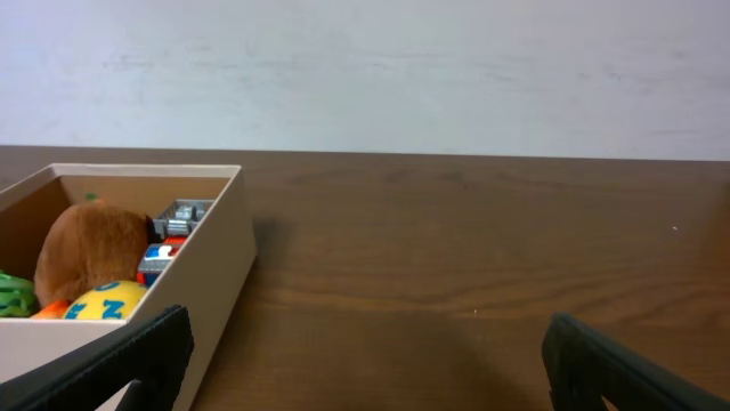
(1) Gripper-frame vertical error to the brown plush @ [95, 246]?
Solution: 71 millimeters down.
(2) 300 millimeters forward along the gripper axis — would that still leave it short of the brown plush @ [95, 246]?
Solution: Nope.
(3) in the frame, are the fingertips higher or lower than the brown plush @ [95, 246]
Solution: Lower.
